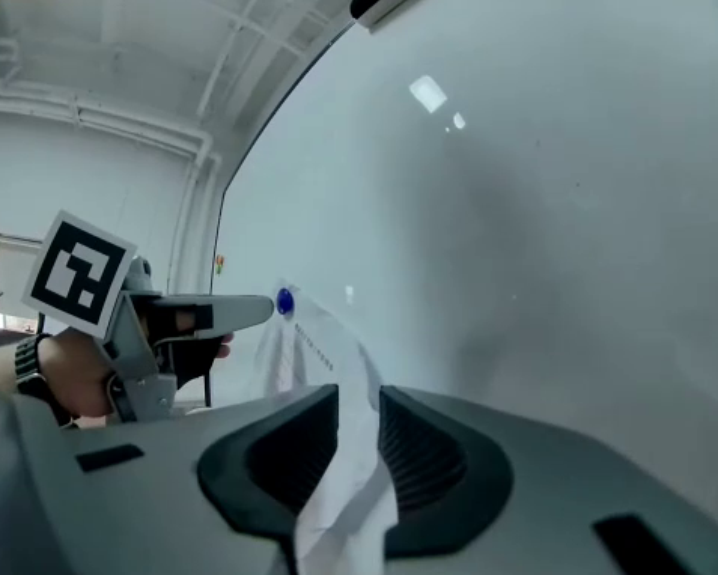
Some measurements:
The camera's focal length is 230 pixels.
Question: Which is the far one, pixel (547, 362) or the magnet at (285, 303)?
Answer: the magnet at (285, 303)

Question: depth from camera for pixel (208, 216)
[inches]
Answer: Roughly 70.6 inches.

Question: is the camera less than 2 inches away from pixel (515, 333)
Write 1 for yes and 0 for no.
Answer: 0

